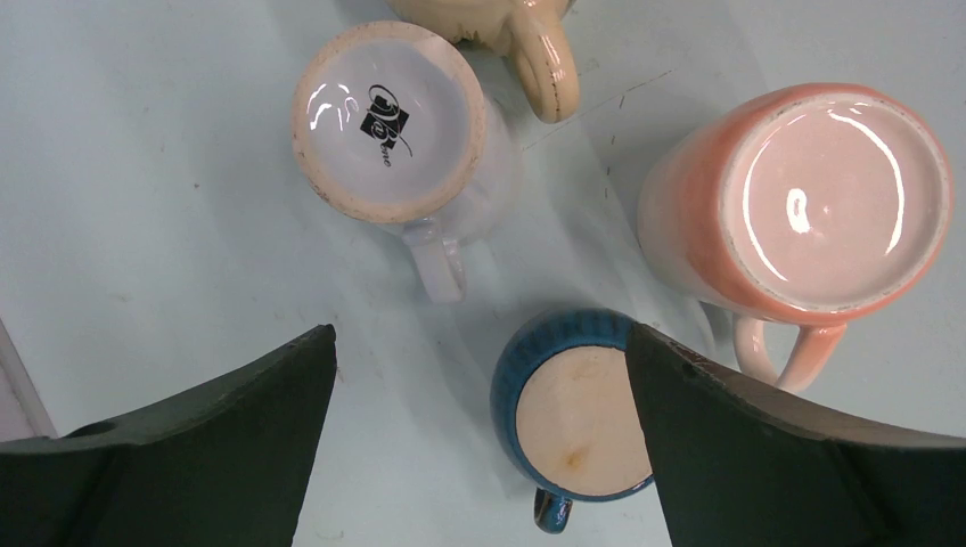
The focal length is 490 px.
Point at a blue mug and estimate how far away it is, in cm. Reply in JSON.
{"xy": [572, 339], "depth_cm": 19.8}
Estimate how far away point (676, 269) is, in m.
0.208
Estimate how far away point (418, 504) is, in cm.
27.1
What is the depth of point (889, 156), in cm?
15.7
